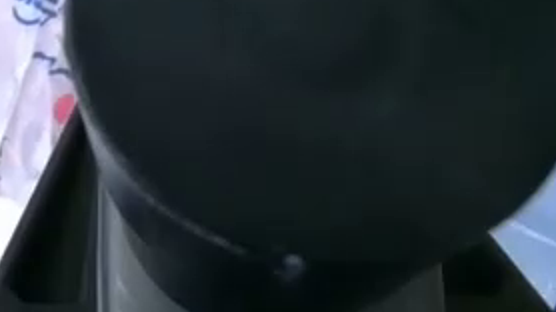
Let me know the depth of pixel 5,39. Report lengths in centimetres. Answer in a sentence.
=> Pixel 5,39 has a depth from the camera of 33.2 cm.
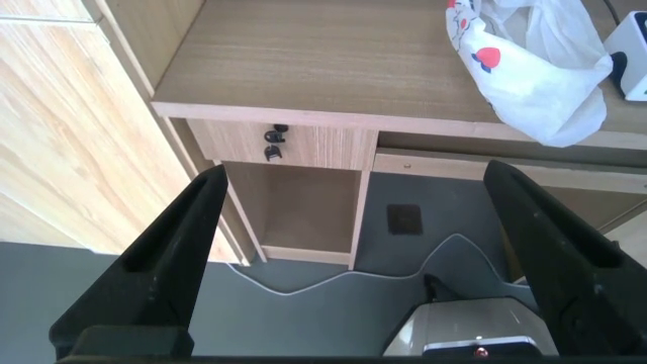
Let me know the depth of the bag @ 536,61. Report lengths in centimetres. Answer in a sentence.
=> The bag @ 536,61 has a depth from the camera of 36.0 cm.
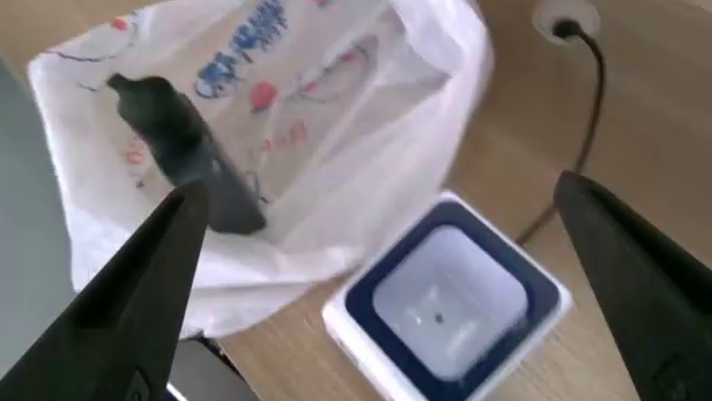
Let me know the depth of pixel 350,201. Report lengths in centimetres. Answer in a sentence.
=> Pixel 350,201 has a depth from the camera of 32.0 cm.
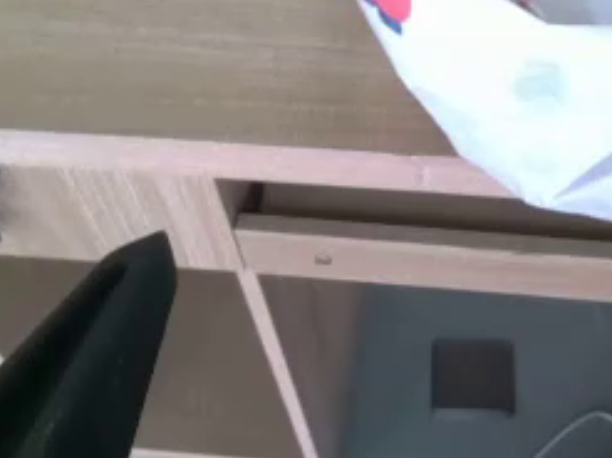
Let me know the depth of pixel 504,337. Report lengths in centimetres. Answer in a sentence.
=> Pixel 504,337 has a depth from the camera of 112.8 cm.
